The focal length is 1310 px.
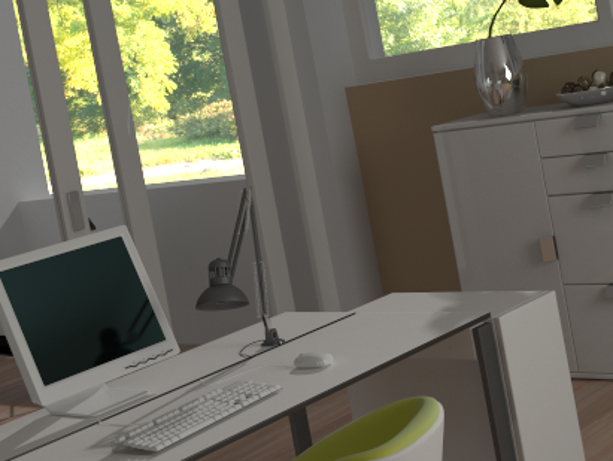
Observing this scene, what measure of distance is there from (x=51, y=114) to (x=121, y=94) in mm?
390

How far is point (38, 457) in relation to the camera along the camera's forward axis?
122 inches

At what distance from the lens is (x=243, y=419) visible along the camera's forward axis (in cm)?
310

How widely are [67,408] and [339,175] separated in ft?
9.85

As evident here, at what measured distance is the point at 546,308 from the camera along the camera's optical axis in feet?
12.8

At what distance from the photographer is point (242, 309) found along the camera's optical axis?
592cm

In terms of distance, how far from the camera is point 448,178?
561 centimetres

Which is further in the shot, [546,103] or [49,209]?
[49,209]

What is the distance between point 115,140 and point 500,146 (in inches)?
62.6

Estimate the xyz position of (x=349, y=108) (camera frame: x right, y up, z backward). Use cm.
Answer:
(21, 60, -637)

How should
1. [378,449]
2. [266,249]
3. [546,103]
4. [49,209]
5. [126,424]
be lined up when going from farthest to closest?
[49,209] → [266,249] → [546,103] → [126,424] → [378,449]

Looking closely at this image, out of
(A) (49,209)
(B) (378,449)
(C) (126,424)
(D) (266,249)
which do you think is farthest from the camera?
(A) (49,209)

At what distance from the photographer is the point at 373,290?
645 centimetres

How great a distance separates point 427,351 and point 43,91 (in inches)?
82.9

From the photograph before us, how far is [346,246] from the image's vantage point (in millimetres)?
6329

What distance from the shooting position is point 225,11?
5.89 metres

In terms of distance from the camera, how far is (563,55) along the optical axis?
553 cm

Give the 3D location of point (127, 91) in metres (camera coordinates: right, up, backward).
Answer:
(-0.75, 0.58, -5.48)

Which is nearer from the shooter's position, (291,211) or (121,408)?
(121,408)

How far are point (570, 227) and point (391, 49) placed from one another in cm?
146

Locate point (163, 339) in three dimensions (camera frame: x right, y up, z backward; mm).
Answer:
(-387, -289, -3587)

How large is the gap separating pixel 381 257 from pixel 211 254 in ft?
3.36

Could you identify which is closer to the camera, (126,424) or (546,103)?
(126,424)
